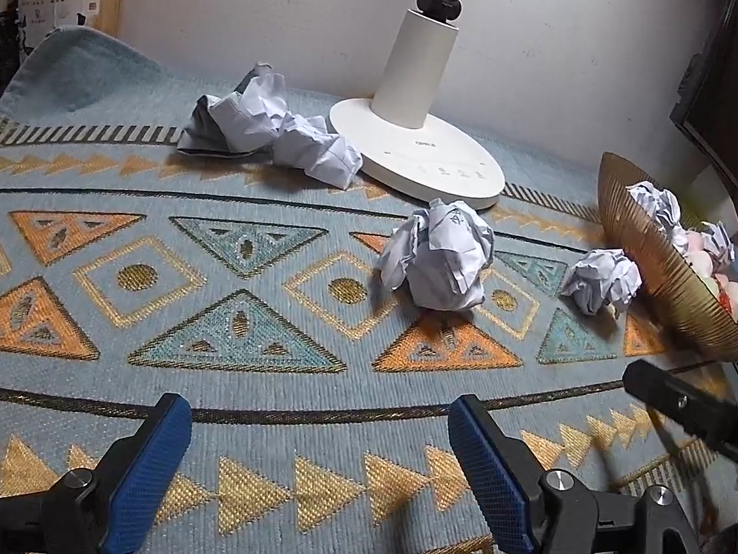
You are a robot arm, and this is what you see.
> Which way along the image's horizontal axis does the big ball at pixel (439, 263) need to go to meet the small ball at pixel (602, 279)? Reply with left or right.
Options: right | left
right
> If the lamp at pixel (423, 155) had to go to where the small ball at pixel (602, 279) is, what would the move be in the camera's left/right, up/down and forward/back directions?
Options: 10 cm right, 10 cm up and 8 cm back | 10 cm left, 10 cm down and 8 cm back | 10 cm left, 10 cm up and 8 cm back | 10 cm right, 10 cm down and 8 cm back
10 cm right, 10 cm down and 8 cm back
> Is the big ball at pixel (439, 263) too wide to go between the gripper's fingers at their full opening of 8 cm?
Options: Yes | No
No
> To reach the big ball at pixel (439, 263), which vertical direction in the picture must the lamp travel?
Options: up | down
down
